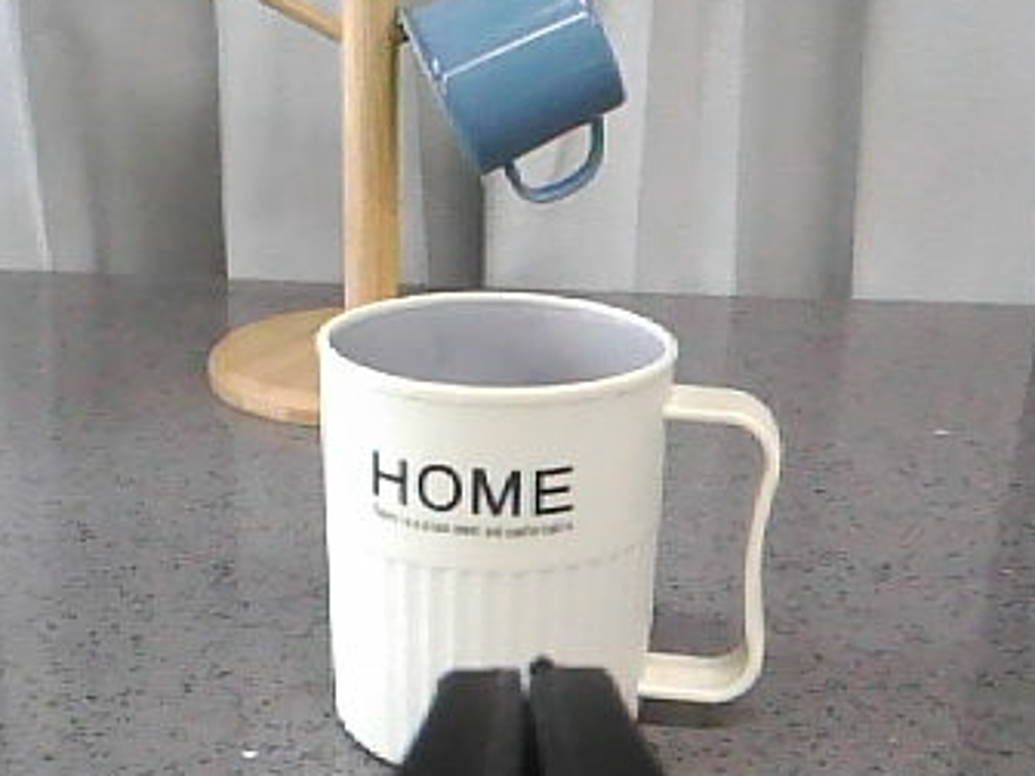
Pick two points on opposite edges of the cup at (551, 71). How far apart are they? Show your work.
True size ≈ 6.8 cm
Edge pixels: (450, 119), (609, 45)
Apparent size = sqrt((609 - 450)^2 + (119 - 45)^2) = 175 px
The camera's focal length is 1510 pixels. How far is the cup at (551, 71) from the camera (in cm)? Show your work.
Depth = focal length * true size / apparent size = 1510 * 6.8 / 175 = 58.7 cm
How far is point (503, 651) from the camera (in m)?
0.334
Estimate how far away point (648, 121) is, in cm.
73.6
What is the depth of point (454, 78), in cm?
55.8
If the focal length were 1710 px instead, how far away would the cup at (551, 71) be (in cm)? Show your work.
Depth = focal length * true size / apparent size = 1710 * 6.8 / 175 = 66.4 cm
